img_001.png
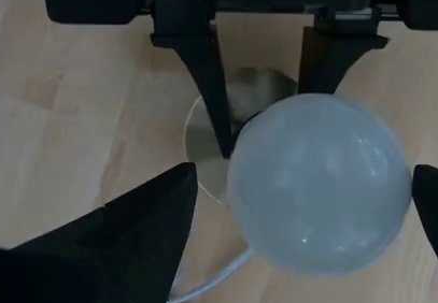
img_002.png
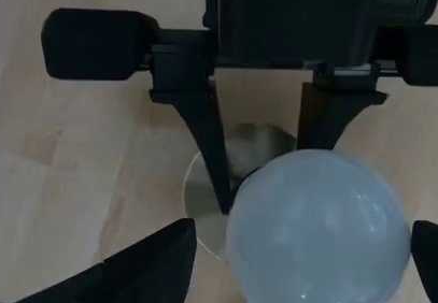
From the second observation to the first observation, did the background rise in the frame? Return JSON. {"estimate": "yes"}
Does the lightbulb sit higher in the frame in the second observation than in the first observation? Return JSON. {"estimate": "no"}
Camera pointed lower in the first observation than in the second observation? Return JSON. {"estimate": "yes"}
